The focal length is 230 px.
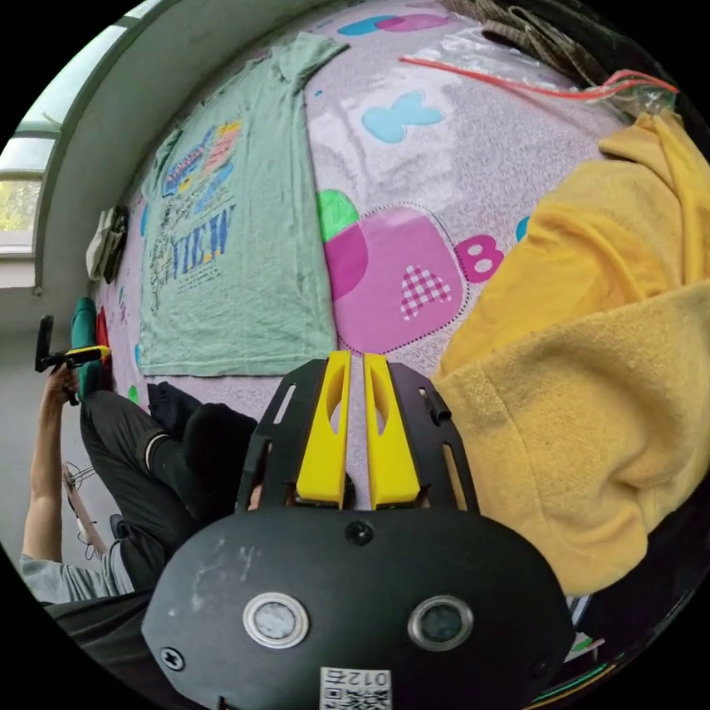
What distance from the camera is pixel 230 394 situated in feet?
1.088

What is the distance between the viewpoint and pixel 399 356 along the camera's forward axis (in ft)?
0.751

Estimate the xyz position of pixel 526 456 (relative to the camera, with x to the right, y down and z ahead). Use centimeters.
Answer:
(9.9, 5.9, 10.6)

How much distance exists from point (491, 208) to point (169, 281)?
22.49 inches

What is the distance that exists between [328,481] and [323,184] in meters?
0.309

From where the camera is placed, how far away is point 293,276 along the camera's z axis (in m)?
0.264

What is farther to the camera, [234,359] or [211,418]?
[234,359]

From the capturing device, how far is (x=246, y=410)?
0.319m

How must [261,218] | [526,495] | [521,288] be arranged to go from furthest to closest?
[261,218], [521,288], [526,495]

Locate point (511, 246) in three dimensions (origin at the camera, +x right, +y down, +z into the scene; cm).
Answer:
(15.1, -10.5, 18.1)

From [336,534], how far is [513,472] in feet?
0.399

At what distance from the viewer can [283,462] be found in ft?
0.213

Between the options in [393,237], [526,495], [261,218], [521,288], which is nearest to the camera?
[526,495]

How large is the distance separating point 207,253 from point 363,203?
282 mm

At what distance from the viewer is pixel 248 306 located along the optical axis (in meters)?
0.298

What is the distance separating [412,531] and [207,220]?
19.42 inches

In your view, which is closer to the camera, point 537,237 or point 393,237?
point 537,237

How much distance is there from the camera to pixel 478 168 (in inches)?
7.03

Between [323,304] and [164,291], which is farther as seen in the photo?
[164,291]

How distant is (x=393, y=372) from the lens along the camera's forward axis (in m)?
0.102

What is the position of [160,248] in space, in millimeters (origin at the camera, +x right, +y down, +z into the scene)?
(-469, -252, 412)

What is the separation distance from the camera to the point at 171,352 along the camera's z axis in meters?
0.400

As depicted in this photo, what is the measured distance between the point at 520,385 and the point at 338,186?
27.6 centimetres
